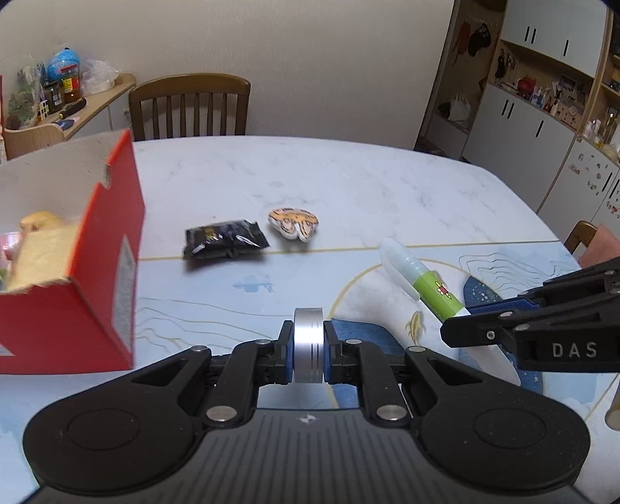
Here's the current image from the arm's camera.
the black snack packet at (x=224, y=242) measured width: 3.5 cm
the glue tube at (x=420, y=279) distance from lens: 18.8 cm
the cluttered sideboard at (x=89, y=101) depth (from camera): 60.8 cm
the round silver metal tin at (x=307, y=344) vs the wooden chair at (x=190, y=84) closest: the round silver metal tin
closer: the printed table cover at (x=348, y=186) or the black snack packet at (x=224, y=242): the black snack packet
